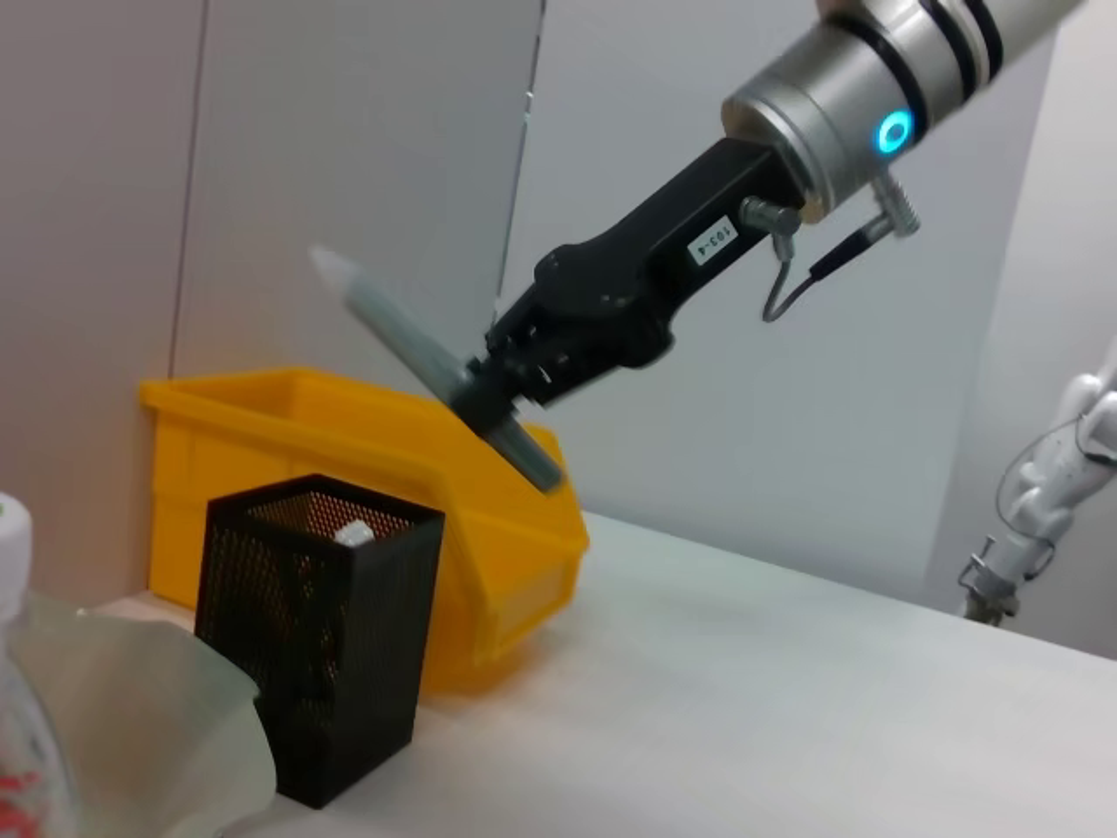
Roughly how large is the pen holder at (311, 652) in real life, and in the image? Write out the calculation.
Physical size ≈ 13.6 cm
Opposite edges: (282, 795), (332, 478)
Size in the image = √((332 - 282)² + (795 - 478)²) = 321 px
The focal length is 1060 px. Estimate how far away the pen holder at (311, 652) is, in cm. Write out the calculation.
Distance from the camera = focal length · physical size / size in the image = 1060 · 13.6 / 321 = 44.9 cm
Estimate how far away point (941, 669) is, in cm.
69.7
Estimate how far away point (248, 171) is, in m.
0.60
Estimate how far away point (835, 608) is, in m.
0.79
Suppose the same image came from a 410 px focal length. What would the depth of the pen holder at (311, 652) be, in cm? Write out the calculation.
Distance from the camera = focal length · physical size / size in the image = 410 · 13.6 / 321 = 17.4 cm
